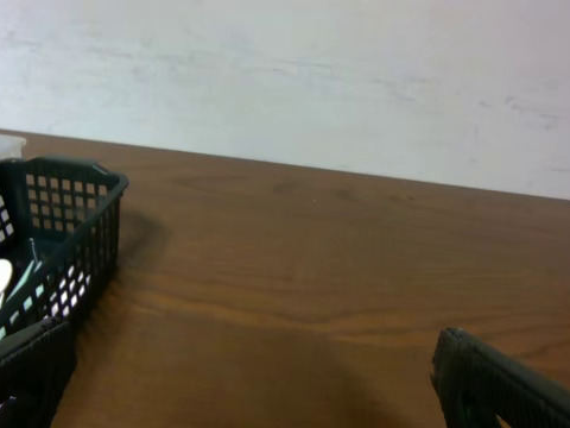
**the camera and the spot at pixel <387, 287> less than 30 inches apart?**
Yes.

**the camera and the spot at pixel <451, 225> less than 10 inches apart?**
No.

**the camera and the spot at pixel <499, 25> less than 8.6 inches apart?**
No.

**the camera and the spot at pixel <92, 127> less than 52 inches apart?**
Yes.

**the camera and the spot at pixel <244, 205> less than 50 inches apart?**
Yes.

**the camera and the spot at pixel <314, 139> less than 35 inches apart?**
Yes.

